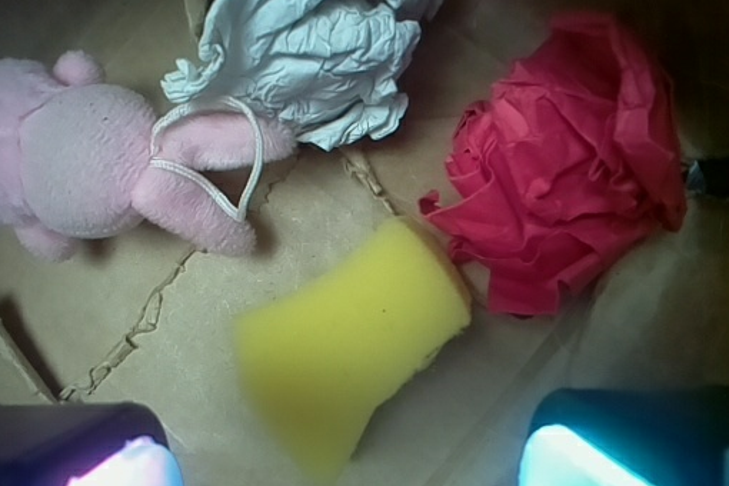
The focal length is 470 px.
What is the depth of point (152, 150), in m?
0.106
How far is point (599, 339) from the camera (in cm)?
11.9
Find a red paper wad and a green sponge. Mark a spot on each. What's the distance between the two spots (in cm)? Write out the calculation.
Red paper wad: pixel (568, 183), depth ≈ 9.5 cm
Green sponge: pixel (348, 340), depth ≈ 9.9 cm
Gap across the image ≈ 5.5 cm
Depth gap = 9.9 - 9.5 = 0.4 cm
Straight-line distance = √(gap across the image² + depth gap²) = √(5.5² + 0.4²) = 5.5 cm
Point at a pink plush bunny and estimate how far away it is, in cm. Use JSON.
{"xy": [76, 163], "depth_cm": 10.0}
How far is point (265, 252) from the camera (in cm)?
13.5
